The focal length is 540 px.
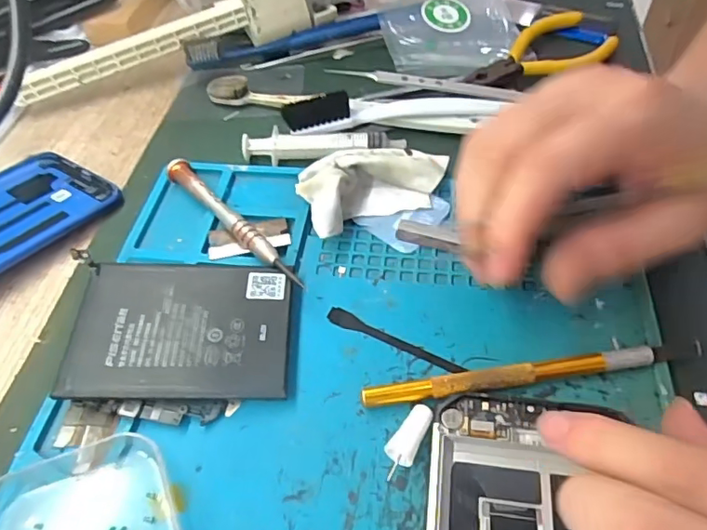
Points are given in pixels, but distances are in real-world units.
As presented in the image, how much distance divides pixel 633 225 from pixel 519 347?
6.6 centimetres

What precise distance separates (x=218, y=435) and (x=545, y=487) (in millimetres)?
122

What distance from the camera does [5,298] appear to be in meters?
0.262

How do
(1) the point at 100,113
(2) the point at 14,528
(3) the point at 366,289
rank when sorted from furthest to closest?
(1) the point at 100,113 → (3) the point at 366,289 → (2) the point at 14,528

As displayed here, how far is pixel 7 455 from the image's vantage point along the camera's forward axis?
0.689 feet

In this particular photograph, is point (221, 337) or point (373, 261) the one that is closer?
point (221, 337)

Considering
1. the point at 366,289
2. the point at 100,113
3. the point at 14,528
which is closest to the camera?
the point at 14,528

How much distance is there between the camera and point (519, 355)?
22.3 centimetres

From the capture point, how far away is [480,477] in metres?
0.192

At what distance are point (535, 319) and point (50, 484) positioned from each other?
200 mm

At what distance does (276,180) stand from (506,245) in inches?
5.70

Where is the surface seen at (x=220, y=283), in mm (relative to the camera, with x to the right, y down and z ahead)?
(-59, 8, 241)

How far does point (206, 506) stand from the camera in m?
0.194

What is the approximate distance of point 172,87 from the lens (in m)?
0.358

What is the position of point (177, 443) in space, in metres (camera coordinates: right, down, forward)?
(-0.068, 0.068, 0.207)

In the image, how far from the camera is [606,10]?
38.1 centimetres

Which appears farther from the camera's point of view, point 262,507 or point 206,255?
point 206,255

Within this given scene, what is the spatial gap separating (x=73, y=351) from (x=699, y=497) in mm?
218

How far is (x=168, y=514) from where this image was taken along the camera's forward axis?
19.1 centimetres

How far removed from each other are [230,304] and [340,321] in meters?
0.049

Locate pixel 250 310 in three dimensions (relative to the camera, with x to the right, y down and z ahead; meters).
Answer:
(-0.045, 0.020, 0.233)

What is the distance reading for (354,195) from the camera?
11.13 inches

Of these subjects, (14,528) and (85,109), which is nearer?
(14,528)
